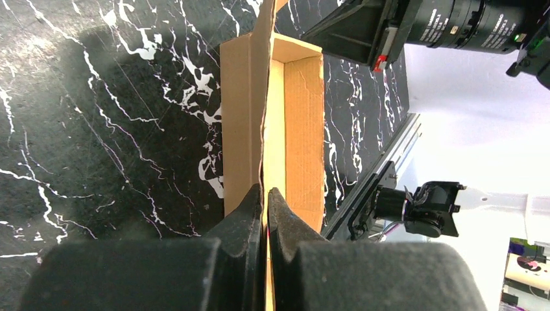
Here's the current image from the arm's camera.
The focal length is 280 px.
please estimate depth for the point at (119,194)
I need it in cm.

20.5

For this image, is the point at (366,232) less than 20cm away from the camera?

No.

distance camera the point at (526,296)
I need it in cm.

235.1

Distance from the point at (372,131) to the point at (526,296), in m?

2.962

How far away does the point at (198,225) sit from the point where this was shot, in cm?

26.0

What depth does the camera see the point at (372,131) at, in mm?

519

